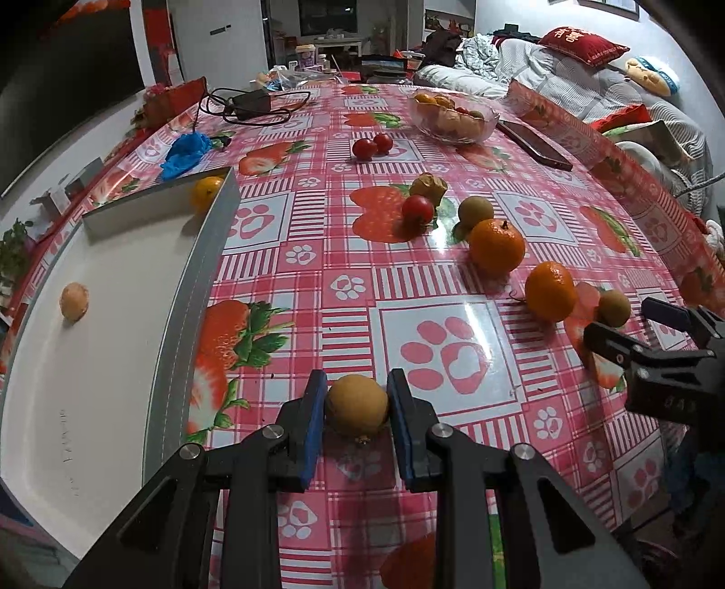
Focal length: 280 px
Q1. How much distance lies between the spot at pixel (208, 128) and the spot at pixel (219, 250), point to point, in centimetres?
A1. 40.3 centimetres.

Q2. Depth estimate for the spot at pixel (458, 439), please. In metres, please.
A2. 0.070 metres.

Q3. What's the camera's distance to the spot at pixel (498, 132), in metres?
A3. 0.343 metres.

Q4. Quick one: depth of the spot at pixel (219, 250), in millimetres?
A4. 171 millimetres.

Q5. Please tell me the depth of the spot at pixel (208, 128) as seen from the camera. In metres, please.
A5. 0.382 metres.

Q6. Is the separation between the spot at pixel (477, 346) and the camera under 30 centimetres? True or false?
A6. True.

